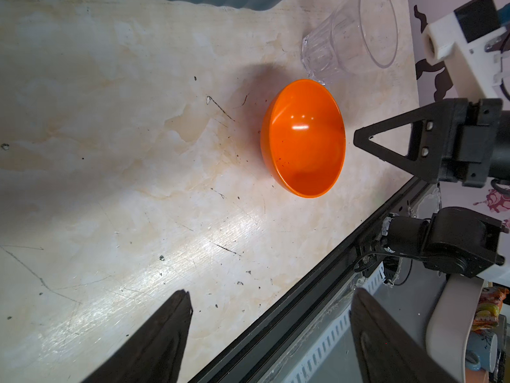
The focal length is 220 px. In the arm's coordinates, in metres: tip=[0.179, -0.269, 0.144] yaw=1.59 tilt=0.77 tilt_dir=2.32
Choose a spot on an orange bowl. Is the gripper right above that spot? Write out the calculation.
Orange bowl: at (302, 132)
Where the gripper would land: (179, 239)
Offset right in the picture: about 0.138 m
Offset up in the picture: about 0.105 m
Picture right, in the arm's axes = (cos(yaw), sin(yaw)) = (cos(1.59), sin(1.59)) = (-0.019, 1.000)
Picture up, in the arm's axes = (-sin(yaw), cos(yaw)) = (-1.000, -0.019)
Move = offset right * picture right + offset up * picture up = 0.138 * (-0.019, 1.000) + 0.105 * (-1.000, -0.019) = (-0.108, 0.136) m
Goal = tip + move = (0.179, -0.269) + (-0.108, 0.136) = (0.071, -0.133) m
Distance to move = sqrt((-0.108)^2 + 0.136^2) = 0.174 m
Lined up (within 0.02 m)? 0.174 >= 0.02, so no
